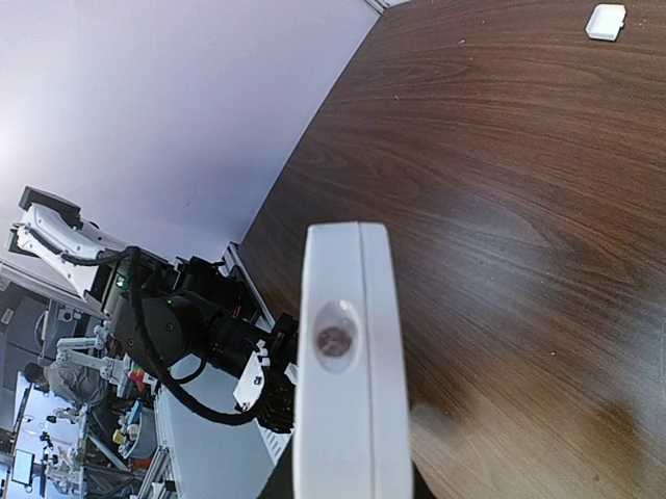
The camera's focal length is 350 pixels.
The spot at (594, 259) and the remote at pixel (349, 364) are 26.5 cm apart.
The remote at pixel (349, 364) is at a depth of 5.0 cm.
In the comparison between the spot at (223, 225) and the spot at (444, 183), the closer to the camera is the spot at (444, 183).
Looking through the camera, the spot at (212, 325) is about 31.0 cm away.
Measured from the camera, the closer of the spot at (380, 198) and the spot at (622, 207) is the spot at (622, 207).
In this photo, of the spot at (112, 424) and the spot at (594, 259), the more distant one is the spot at (112, 424).
